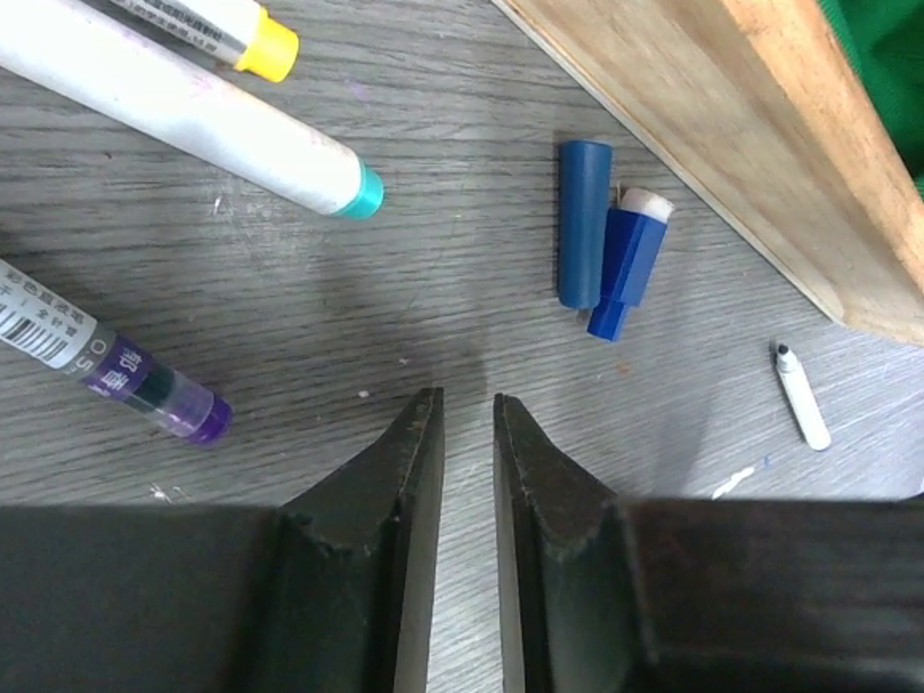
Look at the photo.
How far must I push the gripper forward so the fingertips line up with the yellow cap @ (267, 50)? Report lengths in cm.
1.5 centimetres

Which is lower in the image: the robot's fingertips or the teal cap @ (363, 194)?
the robot's fingertips

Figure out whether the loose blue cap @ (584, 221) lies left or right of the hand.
right

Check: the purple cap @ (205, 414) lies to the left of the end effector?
yep

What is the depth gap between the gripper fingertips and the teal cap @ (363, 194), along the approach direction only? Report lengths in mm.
9 millimetres

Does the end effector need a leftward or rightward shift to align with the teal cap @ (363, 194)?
left

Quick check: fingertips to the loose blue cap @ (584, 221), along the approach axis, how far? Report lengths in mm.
35 millimetres

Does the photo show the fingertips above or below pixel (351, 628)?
above

